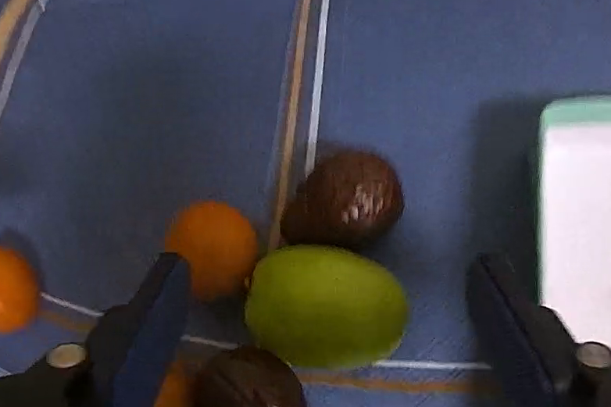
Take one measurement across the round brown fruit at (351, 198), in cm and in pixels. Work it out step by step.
True span ≈ 3.7 cm
Edge pixels: (294, 193), (404, 204)
Span in pixels = sqrt((404 - 294)^2 + (204 - 193)^2) = 111 px
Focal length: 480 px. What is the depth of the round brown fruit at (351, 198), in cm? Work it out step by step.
Depth = focal length * true span / span in pixels = 480 * 3.7 / 111 = 16.0 cm
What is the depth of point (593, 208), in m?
0.15
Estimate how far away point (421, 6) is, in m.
0.21
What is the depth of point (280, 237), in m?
0.18
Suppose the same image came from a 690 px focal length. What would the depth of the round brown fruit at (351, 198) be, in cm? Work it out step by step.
Depth = focal length * true span / span in pixels = 690 * 3.7 / 111 = 23.0 cm
